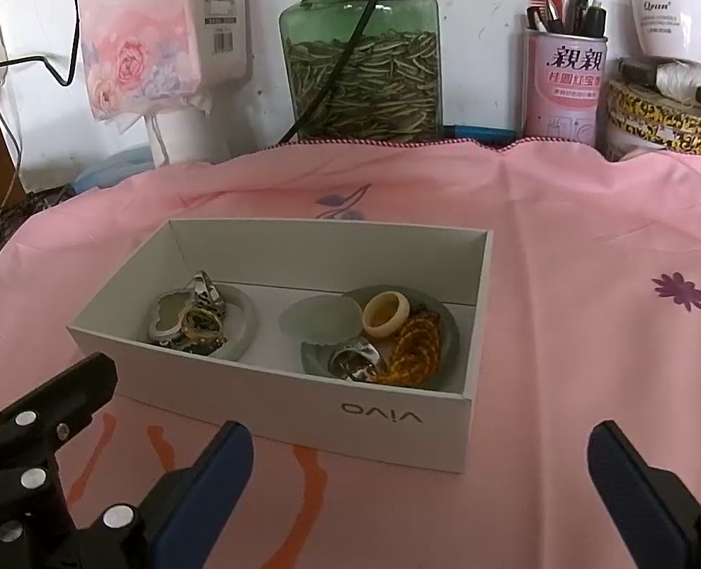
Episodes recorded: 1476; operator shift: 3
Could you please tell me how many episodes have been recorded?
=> 1476 episodes
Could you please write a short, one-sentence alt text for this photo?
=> An open white box holding rings and other jewellery sits on a pink tablecloth, with a gripper in the foreground.
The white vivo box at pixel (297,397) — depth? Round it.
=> 14 centimeters
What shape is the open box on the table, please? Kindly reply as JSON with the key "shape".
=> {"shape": "rectangular"}
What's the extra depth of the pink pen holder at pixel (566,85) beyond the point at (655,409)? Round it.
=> 12 centimeters
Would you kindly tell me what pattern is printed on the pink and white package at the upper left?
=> Pink flowers
